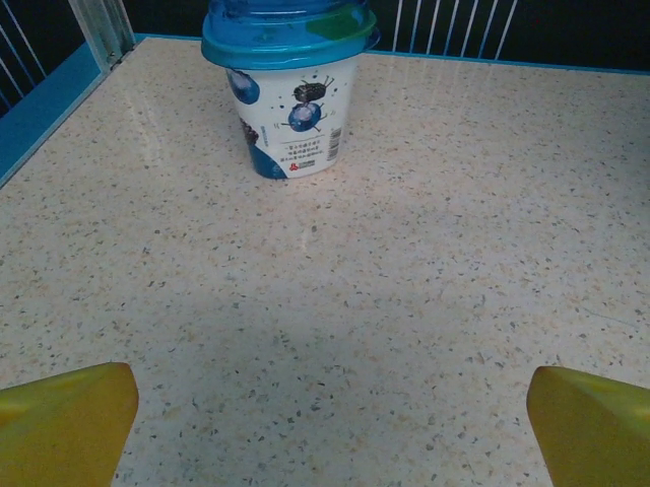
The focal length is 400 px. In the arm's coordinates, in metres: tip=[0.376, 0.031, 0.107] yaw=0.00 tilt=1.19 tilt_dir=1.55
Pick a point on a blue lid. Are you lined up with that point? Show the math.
Blue lid: at (274, 48)
Going straight down, the gripper lands at: (322, 473)
Offset right in the picture: about -0.029 m
Offset up in the picture: about 0.165 m
Picture right, in the arm's axes = (cos(yaw), sin(yaw)) = (cos(0.00), sin(0.00)) = (1.000, 0.000)
Picture up, in the arm's axes = (-sin(yaw), cos(yaw)) = (0.000, 1.000)
Move = offset right * picture right + offset up * picture up = -0.029 * (1.000, 0.000) + 0.165 * (0.000, 1.000) = (-0.029, 0.165) m
New position = tip + move = (0.376, 0.031) + (-0.029, 0.165) = (0.347, 0.196) m
Length of the move = sqrt((-0.029)^2 + 0.165^2) = 0.168 m
Lined up (within 0.02 m)? 0.168 >= 0.02, so no
